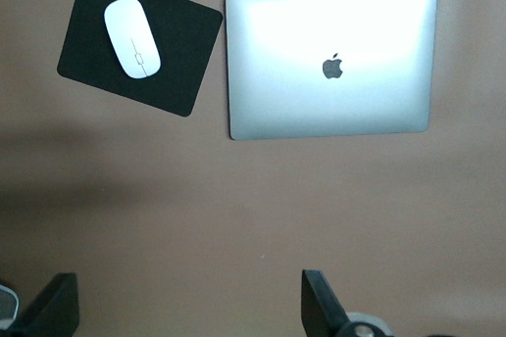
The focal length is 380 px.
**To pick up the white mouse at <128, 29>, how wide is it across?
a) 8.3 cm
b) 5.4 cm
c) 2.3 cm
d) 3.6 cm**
b

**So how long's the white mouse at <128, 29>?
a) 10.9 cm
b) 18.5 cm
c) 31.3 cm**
a

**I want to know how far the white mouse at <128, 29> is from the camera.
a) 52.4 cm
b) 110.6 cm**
a

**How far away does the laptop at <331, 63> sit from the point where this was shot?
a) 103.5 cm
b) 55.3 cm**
b

